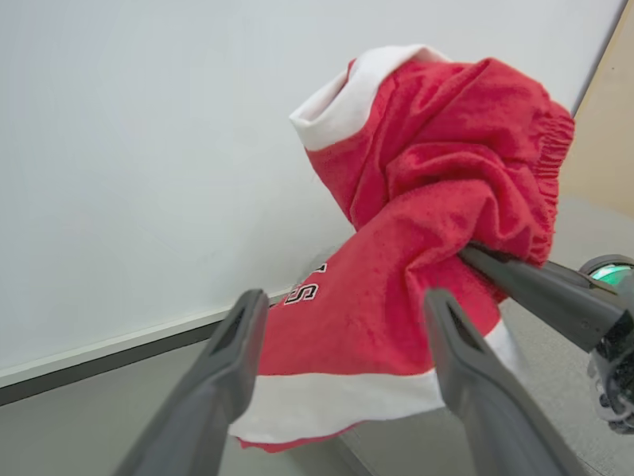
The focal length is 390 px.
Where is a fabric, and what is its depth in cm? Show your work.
Pixel: (435, 135)
Endpoints: (375, 418), (444, 57)
Size in the image = √((444 − 375)² + (418 − 57)²) = 368 px
True size ≈ 17.4 cm
Depth = focal length × true size / size in the image = 390 × 17.4 / 368 = 18.4 cm
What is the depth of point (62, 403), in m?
0.664
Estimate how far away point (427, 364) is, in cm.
17.1
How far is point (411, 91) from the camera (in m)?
0.179
